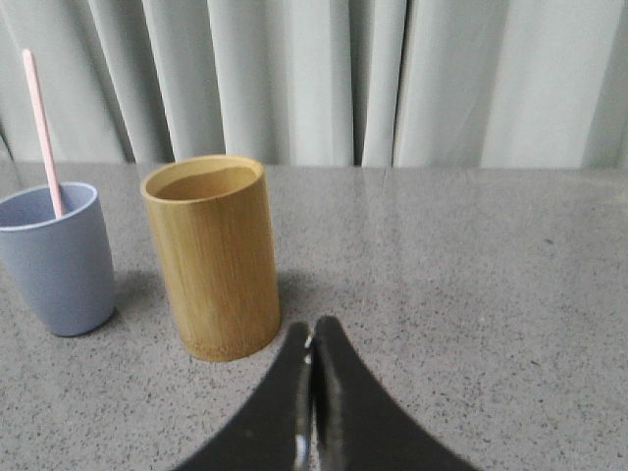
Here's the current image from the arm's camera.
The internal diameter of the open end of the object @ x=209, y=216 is 7.7cm.
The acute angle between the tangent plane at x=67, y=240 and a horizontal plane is 86 degrees.
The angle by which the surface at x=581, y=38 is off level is 88 degrees.
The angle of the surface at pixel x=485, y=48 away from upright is 4 degrees.
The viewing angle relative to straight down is 61 degrees.
